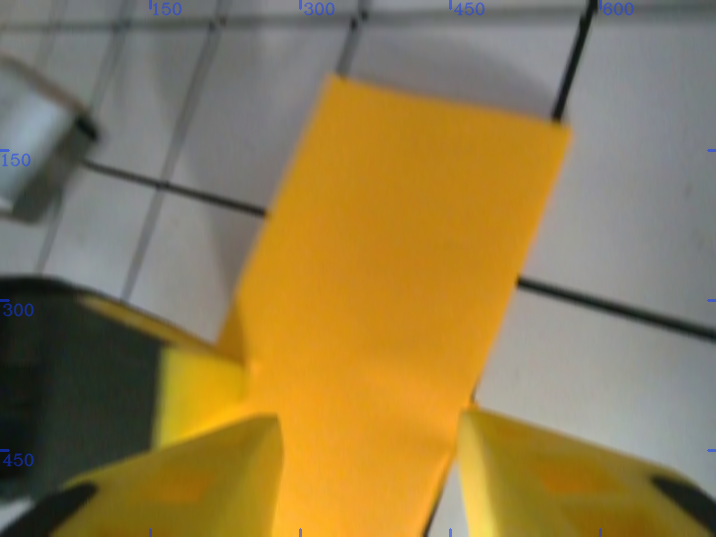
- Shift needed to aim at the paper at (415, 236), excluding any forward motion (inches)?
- Right by 0.8 in; up by 0.3 in
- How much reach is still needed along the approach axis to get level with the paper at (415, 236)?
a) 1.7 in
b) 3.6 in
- b)
